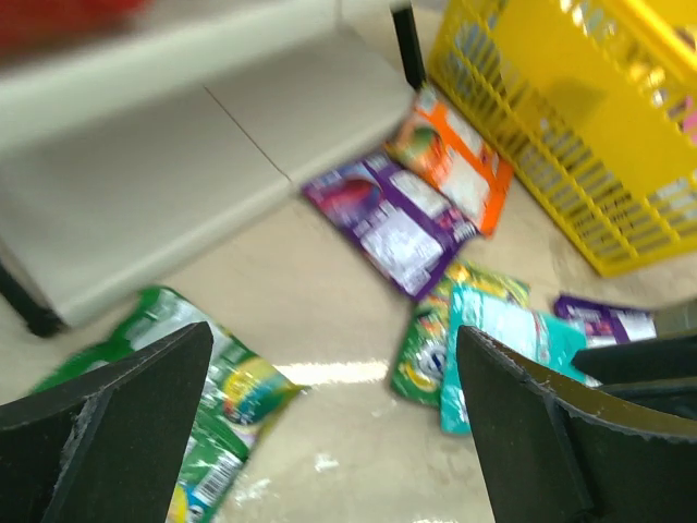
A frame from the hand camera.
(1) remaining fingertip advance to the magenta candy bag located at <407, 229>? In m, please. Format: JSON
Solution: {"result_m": 0.233}
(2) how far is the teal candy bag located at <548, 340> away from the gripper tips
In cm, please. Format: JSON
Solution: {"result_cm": 34.1}
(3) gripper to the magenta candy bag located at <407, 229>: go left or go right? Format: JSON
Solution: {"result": "right"}
